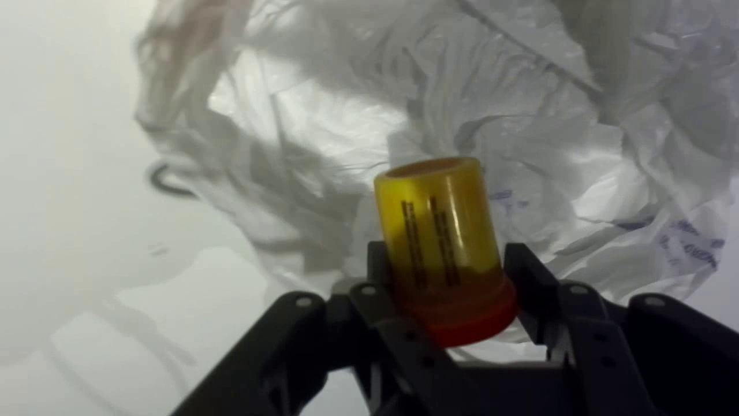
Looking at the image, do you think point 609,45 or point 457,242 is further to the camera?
point 609,45

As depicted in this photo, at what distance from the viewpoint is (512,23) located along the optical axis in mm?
223

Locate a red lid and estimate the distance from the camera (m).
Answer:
(479, 323), 0.127 m

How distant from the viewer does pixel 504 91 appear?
0.799 feet

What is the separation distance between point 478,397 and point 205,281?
246mm

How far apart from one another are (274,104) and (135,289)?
0.161m

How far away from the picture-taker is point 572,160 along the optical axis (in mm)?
273

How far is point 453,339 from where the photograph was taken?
12.7 cm

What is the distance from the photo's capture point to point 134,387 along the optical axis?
0.321 metres

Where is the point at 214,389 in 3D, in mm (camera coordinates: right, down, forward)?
(-32, 36, 86)

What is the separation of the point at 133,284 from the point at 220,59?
6.42 inches

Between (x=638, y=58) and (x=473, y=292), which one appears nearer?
(x=473, y=292)

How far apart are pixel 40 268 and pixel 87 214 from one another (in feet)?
0.170

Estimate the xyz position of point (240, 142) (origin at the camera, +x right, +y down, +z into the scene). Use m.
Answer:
(-0.069, -0.036, 0.224)

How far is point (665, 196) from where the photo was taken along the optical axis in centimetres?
26.6

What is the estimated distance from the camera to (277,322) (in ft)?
0.354

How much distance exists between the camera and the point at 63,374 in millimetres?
305

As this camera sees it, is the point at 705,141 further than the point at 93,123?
Yes
